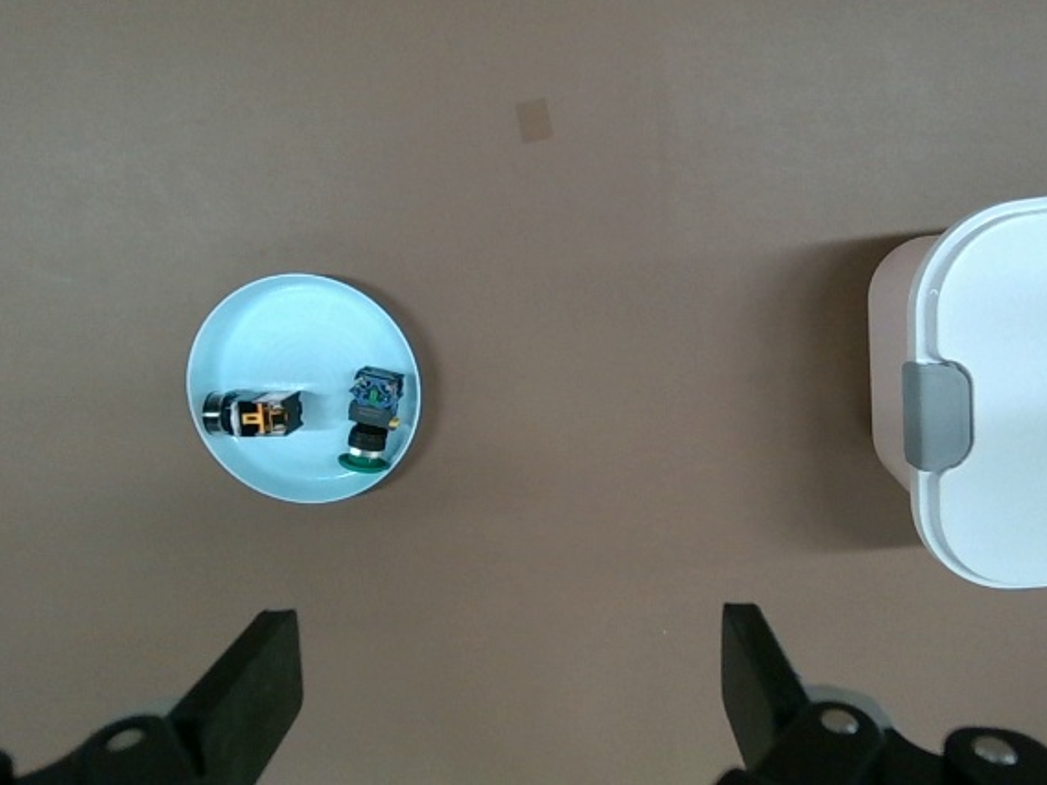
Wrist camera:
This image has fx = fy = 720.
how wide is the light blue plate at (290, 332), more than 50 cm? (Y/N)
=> N
